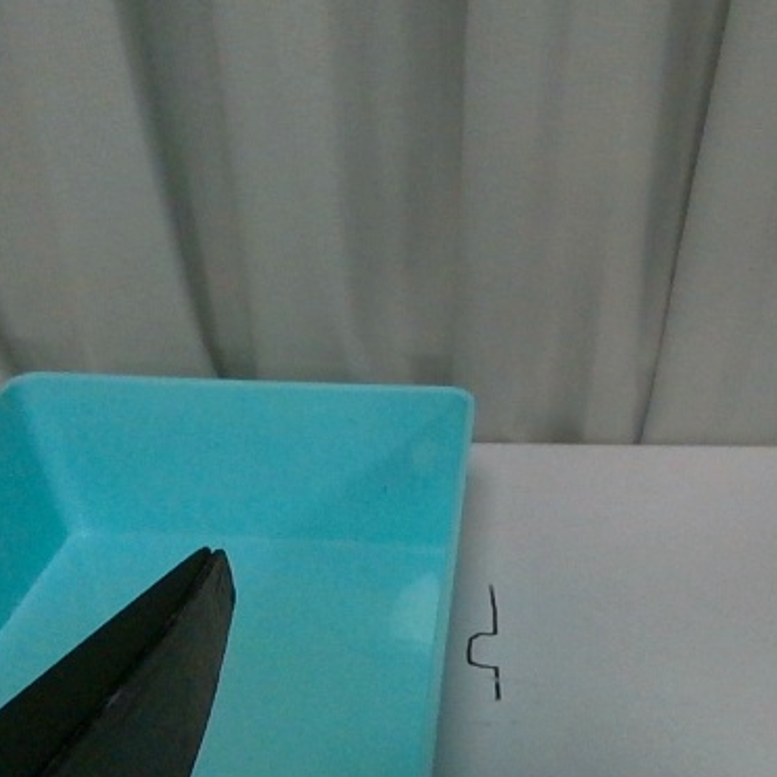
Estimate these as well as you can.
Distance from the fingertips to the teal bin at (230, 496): 0.387 meters.
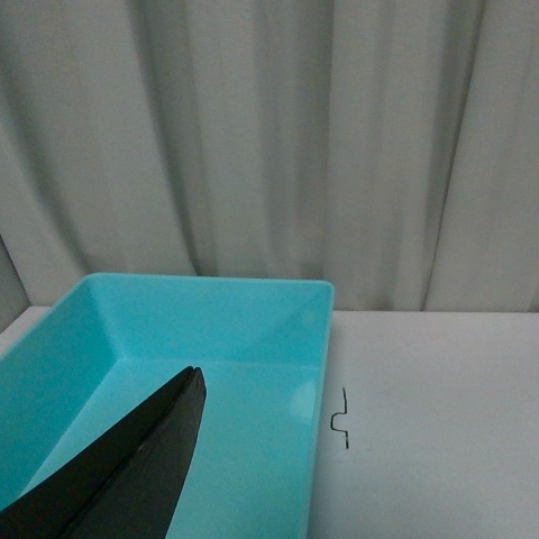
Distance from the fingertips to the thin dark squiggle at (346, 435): 0.320 meters.
